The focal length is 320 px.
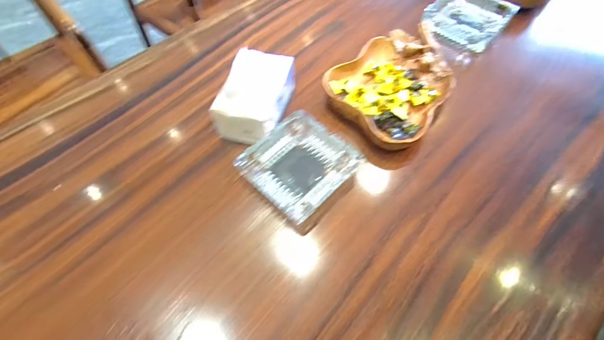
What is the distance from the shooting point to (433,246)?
0.477 metres

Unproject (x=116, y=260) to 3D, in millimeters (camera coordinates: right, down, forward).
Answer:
(-274, 134, 476)

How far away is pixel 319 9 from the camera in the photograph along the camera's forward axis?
0.801 metres

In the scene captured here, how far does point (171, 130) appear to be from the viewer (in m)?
0.618

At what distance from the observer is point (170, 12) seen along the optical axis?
1334 millimetres

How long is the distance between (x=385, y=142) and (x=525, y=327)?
0.317 meters

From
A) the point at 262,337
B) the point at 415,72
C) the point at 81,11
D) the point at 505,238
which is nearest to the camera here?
the point at 262,337

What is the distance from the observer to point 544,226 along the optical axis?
49.3cm

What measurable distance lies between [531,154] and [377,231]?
0.999 feet

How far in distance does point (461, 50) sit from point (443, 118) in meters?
0.208

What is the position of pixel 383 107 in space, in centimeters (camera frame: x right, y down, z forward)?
(14.2, -11.0, 56.6)

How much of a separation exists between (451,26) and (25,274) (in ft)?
2.912

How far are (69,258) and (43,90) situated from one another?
34.82 inches

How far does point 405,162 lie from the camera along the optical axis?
561 mm

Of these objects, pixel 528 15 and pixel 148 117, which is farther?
pixel 528 15

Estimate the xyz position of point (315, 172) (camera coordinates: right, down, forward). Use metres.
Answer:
(0.022, 0.005, 0.537)

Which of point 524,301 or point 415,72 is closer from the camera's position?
point 524,301

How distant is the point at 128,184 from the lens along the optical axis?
0.558 m

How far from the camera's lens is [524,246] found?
478 mm

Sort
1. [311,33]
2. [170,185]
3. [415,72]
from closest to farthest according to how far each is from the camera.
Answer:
[170,185] < [415,72] < [311,33]

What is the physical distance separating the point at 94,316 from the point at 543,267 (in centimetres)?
63.3

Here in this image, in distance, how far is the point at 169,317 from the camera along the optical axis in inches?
16.97

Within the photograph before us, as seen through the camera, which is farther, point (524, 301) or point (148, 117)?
point (148, 117)
